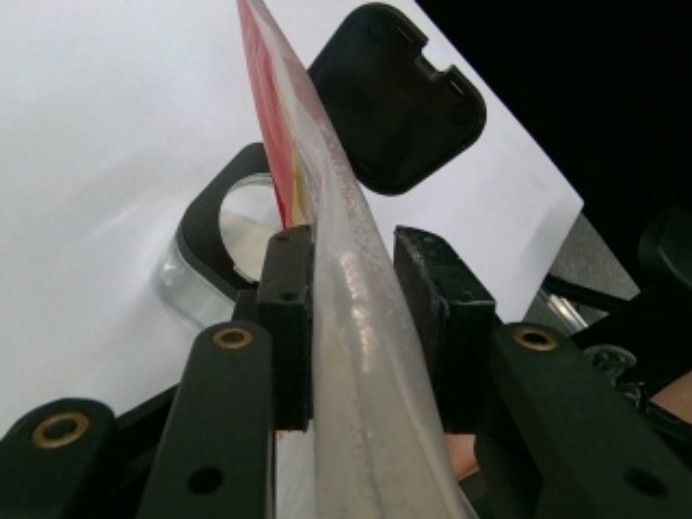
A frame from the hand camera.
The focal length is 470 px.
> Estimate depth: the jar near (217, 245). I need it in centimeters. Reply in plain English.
In this image, the depth of the jar near (217, 245) is roughly 19.6 cm.
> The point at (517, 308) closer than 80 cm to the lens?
yes
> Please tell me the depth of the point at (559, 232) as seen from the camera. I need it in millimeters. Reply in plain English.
From where the picture was taken, the point at (559, 232) is about 461 mm away.
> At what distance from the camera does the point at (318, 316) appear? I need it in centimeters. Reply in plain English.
Along the camera's viewing axis, the point at (318, 316) is 8.5 cm out.
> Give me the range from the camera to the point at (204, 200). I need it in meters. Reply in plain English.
The camera sees the point at (204, 200) at a depth of 0.202 m.
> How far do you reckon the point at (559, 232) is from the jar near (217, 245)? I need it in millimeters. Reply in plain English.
Taking depth into account, the point at (559, 232) and the jar near (217, 245) are 368 mm apart.
